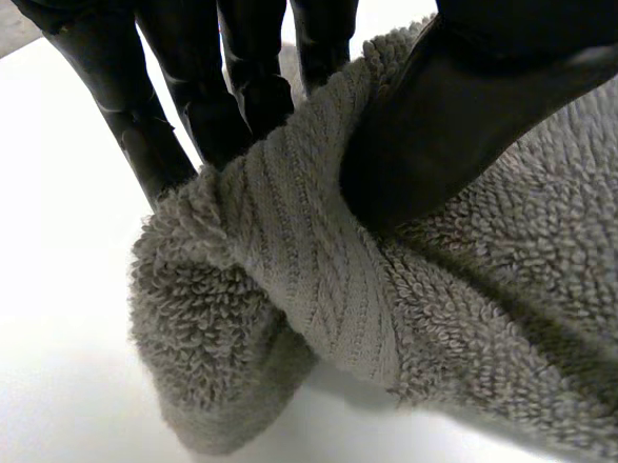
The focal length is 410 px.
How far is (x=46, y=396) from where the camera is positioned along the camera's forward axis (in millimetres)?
256

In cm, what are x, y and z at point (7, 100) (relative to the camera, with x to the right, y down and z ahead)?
(-30.7, -13.4, 42.1)

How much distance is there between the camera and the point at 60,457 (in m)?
0.237

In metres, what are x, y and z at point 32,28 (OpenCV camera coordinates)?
(-0.341, -0.250, 0.508)

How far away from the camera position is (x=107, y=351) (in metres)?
0.268

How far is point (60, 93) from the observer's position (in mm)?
412

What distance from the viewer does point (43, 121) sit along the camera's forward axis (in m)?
0.391

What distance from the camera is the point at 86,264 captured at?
0.992ft

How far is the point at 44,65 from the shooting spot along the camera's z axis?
0.456 m

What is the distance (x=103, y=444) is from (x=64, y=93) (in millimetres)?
338

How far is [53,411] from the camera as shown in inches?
9.87

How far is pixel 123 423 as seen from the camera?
0.244 meters

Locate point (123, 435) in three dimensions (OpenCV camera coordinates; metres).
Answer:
(-0.109, 0.120, 0.240)
